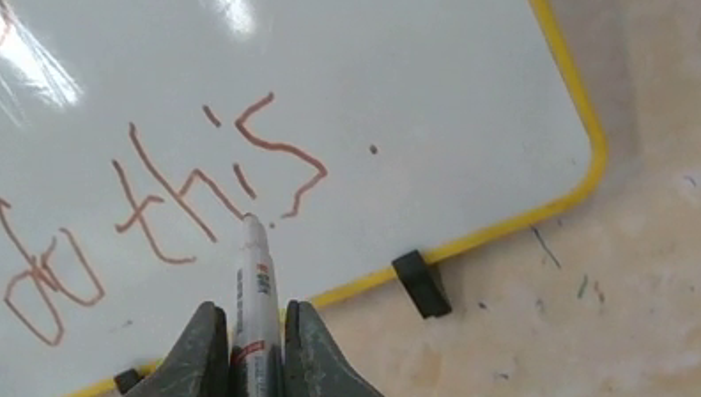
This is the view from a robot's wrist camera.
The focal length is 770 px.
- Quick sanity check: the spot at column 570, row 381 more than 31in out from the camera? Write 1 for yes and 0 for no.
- 0
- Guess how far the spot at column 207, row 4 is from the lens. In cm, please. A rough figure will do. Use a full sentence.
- The spot at column 207, row 4 has a depth from the camera of 31cm.
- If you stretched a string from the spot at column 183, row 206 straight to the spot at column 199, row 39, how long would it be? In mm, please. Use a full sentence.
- As the crow flies, the spot at column 183, row 206 to the spot at column 199, row 39 is 78mm.
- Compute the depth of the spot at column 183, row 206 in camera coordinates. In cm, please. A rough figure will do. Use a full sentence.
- Looking through the camera, the spot at column 183, row 206 is about 35cm away.
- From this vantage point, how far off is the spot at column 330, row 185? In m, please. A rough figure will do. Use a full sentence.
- The spot at column 330, row 185 has a depth from the camera of 0.34m.
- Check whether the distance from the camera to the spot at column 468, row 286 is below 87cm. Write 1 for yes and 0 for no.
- 1
